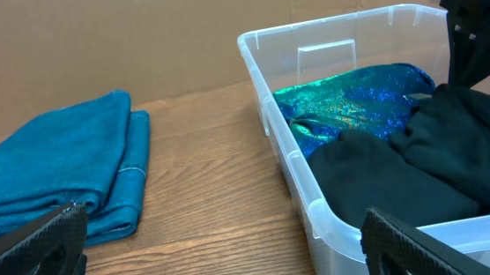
The left/right gap between the gripper fingers and the glittery blue-green cloth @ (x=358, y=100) measures 18 centimeters right.
The lateral offset of the towel @ (x=72, y=159) from the gripper fingertips is 20 centimeters left.
The approach-axis offset between the TCP and the towel @ (x=72, y=159) is 24 centimeters.
The distance from the fingertips to the container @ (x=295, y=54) is 41 centimeters.
